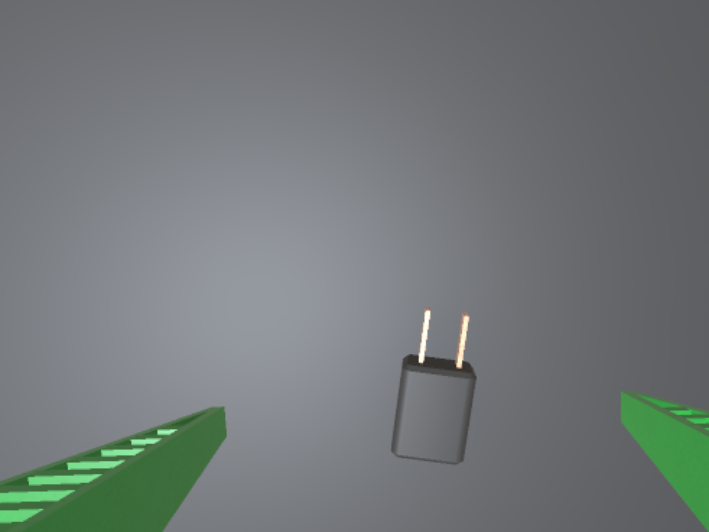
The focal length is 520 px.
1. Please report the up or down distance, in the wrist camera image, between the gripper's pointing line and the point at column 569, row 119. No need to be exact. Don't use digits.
up by eight centimetres
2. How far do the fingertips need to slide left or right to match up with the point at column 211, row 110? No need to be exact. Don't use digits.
left by seven centimetres
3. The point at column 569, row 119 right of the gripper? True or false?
true
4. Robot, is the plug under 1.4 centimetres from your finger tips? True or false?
false
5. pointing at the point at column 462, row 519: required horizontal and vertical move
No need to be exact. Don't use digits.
right by two centimetres / down by six centimetres
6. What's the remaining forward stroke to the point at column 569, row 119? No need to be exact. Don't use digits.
four centimetres
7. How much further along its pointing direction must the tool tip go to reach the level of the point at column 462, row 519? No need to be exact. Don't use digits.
five centimetres
